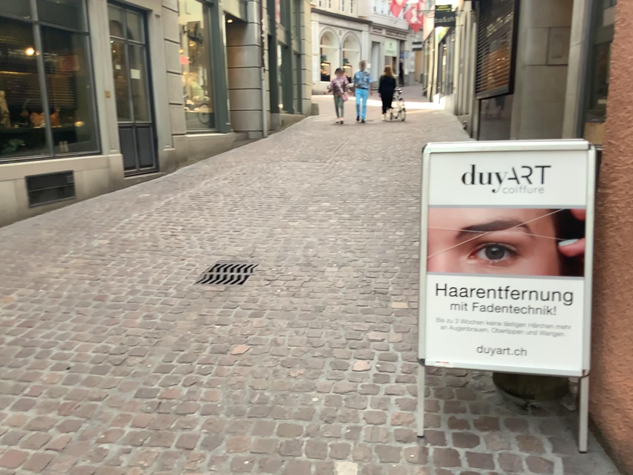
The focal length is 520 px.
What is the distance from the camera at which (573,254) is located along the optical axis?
1980 millimetres

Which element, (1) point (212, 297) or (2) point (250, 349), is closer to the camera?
(2) point (250, 349)

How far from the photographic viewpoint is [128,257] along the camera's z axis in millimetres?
4473

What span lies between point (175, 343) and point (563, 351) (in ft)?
6.53

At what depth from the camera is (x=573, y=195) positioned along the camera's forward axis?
6.53 feet

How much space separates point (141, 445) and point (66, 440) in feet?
1.10

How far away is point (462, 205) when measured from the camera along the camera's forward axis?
6.79 feet

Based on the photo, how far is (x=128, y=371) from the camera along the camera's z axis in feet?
8.88

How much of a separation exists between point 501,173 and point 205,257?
2.93 m

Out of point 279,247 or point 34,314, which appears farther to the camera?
point 279,247

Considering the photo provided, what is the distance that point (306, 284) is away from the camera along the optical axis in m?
3.75

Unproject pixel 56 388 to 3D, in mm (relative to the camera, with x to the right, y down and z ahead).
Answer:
(-1248, 739, 2574)

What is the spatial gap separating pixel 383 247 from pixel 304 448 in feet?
8.49

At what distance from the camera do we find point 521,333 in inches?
79.7

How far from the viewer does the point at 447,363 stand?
6.79 feet

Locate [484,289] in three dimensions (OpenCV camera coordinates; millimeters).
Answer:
(674, 201, 2037)

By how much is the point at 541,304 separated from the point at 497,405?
55 centimetres

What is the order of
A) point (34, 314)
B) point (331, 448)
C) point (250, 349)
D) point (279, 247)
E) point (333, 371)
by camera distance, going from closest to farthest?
point (331, 448)
point (333, 371)
point (250, 349)
point (34, 314)
point (279, 247)

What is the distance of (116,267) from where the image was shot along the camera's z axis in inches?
167

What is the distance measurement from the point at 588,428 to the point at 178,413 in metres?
1.70

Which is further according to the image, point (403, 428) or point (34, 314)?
point (34, 314)

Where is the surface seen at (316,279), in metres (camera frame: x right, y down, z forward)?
(0.04, 0.31, 3.83)

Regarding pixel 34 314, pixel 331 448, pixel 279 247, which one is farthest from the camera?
pixel 279 247
